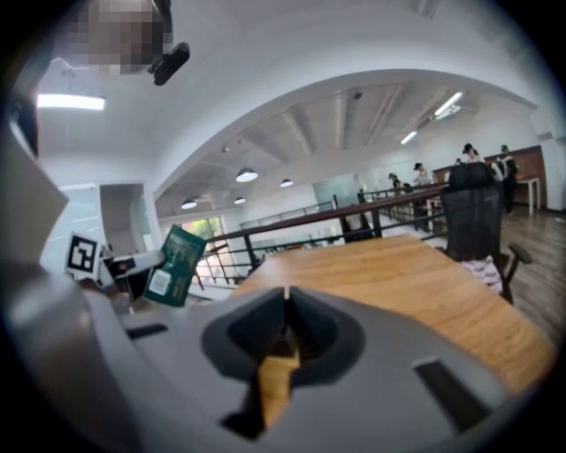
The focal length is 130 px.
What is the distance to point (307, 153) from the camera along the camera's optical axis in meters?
6.02

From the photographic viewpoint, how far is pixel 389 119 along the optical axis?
3258 mm

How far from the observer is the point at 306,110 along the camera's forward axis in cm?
309.1

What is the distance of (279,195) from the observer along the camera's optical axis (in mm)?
7084

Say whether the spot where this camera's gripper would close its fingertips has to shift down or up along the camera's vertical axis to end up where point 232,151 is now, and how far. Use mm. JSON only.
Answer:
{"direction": "up", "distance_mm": 2449}

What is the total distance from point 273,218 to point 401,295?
23.301 feet

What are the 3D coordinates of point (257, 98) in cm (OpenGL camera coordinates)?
(-30.1, 122.8, -104.0)

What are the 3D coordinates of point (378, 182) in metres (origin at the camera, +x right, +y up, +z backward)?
(4.297, 1.812, -5.454)

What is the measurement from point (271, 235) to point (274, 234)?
0.768 feet

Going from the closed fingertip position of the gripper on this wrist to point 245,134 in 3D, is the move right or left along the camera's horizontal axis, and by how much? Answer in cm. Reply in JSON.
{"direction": "left", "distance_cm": 127.9}

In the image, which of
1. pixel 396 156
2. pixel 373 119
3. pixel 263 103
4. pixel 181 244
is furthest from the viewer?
pixel 396 156

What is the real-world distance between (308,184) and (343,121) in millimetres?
3411

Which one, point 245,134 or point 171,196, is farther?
point 171,196

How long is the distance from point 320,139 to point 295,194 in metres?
2.89

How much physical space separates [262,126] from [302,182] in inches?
141.55

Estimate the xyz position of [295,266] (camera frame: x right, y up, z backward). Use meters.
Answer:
(0.045, -0.255, -0.720)

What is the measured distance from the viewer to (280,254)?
1.00 meters

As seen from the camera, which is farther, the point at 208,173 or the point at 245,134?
the point at 208,173

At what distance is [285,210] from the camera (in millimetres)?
7102

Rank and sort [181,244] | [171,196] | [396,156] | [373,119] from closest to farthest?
[181,244] < [373,119] < [171,196] < [396,156]

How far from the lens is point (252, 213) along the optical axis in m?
7.65

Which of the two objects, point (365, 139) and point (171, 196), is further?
point (365, 139)

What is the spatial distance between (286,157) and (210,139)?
5153 millimetres

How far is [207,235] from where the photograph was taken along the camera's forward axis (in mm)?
6430

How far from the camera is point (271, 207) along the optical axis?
7297 millimetres

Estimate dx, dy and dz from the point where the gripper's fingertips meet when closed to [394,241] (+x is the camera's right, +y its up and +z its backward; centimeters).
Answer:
(64.6, -6.7, -56.1)

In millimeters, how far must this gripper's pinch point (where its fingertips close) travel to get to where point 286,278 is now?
564
